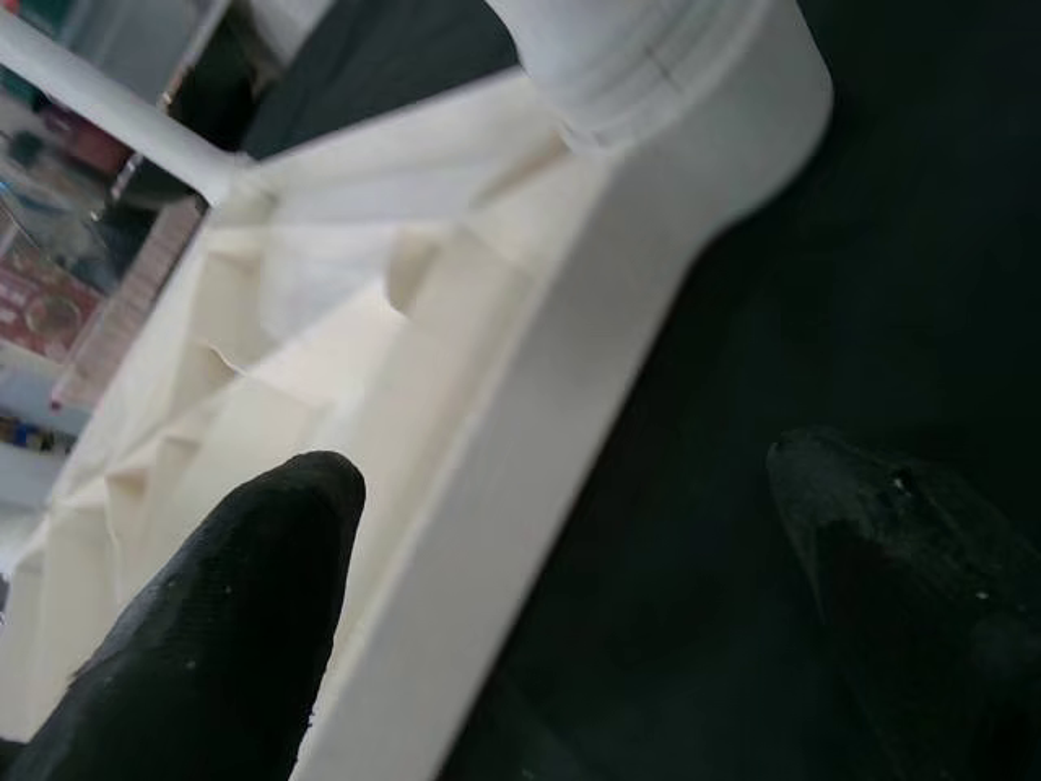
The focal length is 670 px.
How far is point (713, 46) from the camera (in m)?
0.120
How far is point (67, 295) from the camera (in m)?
1.089
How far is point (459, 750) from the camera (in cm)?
15.2
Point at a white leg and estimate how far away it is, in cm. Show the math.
Pixel: (207, 170)
Edge pixels: (98, 126), (123, 88)
Size in pixels = sqrt((123 - 98)^2 + (126 - 88)^2) = 45 px
Real size ≈ 2.8 cm
Depth = focal length * real size / size in pixels = 670 * 2.8 / 45 = 41.7 cm
